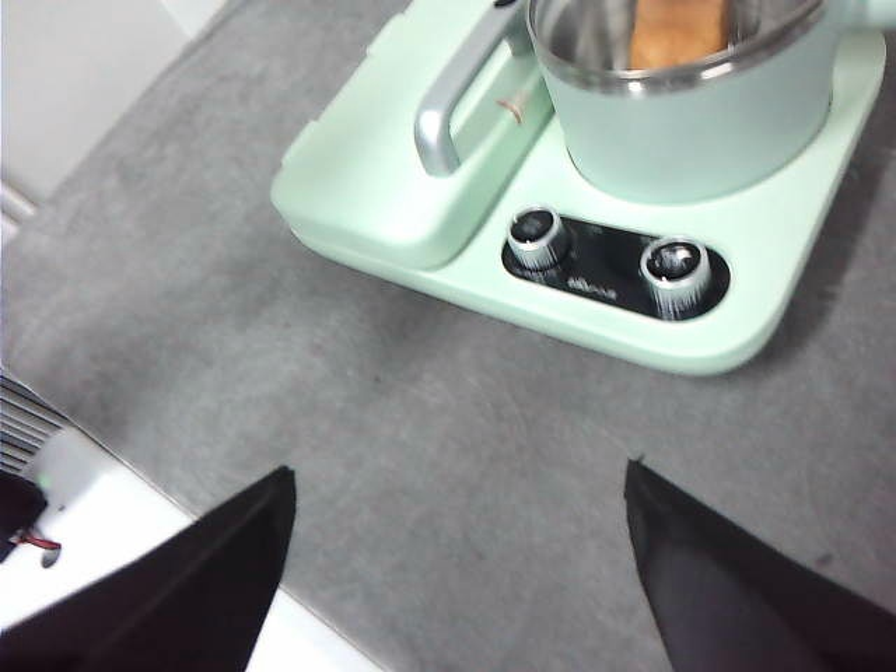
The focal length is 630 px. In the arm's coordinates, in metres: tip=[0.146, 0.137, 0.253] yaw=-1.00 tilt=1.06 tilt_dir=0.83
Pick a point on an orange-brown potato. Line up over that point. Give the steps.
Orange-brown potato: at (679, 32)
Where the gripper would land: below the image
Offset right in the image ≈ 0.078 m
Offset up in the image ≈ 0.265 m
Image right, in the arm's axes = (cos(yaw), sin(yaw)) = (cos(-1.00), sin(-1.00)) = (0.540, -0.841)
Image up, in the arm's axes = (-sin(yaw), cos(yaw)) = (0.841, 0.540)
Move = offset right × image right + offset up × image up = 0.078 × (0.540, -0.841) + 0.265 × (0.841, 0.540) = (0.265, 0.078) m
Target = tip + move = (0.146, 0.137) + (0.265, 0.078) = (0.411, 0.215) m
Length of the move = √(0.265² + 0.078²) = 0.276 m
Lined up before moving (within 0.02 m)? 0.276 ≥ 0.02, so no
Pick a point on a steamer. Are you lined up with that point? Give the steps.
Steamer: at (688, 121)
Where the gripper would land: below the image
Offset right in the image ≈ 0.071 m
Offset up in the image ≈ 0.221 m
Image right, in the arm's axes = (cos(yaw), sin(yaw)) = (cos(-1.00), sin(-1.00)) = (0.540, -0.841)
Image up, in the arm's axes = (-sin(yaw), cos(yaw)) = (0.841, 0.540)
Move = offset right × image right + offset up × image up = 0.071 × (0.540, -0.841) + 0.221 × (0.841, 0.540) = (0.224, 0.060) m
Target = tip + move = (0.146, 0.137) + (0.224, 0.060) = (0.370, 0.197) m
Length of the move = √(0.224² + 0.060²) = 0.232 m
Lined up (within 0.02 m)? 0.232 ≥ 0.02, so no
